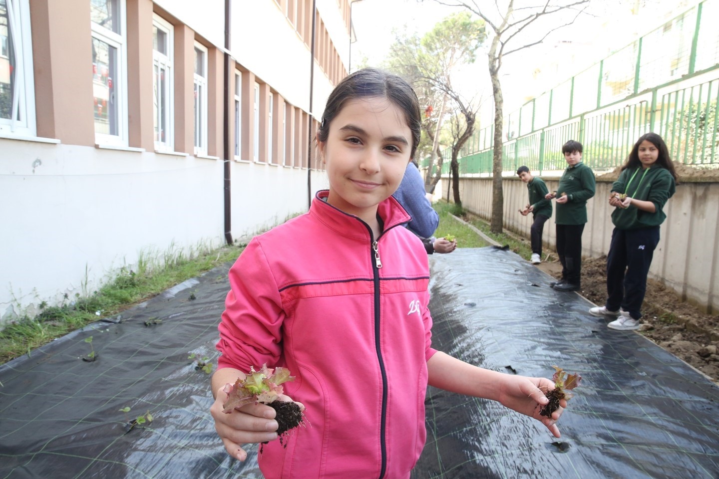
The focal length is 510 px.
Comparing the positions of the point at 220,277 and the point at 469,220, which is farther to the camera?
the point at 469,220

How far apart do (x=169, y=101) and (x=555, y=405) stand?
7.44m

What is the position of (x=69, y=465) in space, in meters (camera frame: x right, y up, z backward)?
(-1.30, -1.02, -2.27)

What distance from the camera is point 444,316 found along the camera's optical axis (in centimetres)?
474

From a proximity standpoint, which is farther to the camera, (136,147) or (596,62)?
(596,62)

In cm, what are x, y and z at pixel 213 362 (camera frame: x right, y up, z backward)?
(-103, -87, -358)

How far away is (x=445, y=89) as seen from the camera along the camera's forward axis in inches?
647

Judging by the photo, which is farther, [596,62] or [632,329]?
[596,62]

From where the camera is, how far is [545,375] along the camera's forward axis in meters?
3.46

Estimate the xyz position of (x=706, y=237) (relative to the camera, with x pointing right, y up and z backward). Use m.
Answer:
(3.65, 0.02, -5.32)

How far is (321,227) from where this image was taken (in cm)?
137

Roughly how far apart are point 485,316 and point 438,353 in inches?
125

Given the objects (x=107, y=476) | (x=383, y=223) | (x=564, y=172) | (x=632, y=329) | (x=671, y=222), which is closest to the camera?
(x=383, y=223)

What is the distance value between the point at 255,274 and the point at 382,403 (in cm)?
47

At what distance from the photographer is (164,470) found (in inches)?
92.4

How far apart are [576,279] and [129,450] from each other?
5682 millimetres

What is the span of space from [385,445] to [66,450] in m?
1.82

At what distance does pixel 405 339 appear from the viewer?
1.38 meters

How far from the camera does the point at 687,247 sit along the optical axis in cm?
567

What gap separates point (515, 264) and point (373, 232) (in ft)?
20.3

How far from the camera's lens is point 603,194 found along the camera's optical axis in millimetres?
8266

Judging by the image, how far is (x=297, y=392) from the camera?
1272mm

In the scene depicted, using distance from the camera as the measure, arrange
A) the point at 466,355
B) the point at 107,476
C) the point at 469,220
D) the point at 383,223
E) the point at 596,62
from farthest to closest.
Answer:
1. the point at 469,220
2. the point at 596,62
3. the point at 466,355
4. the point at 107,476
5. the point at 383,223
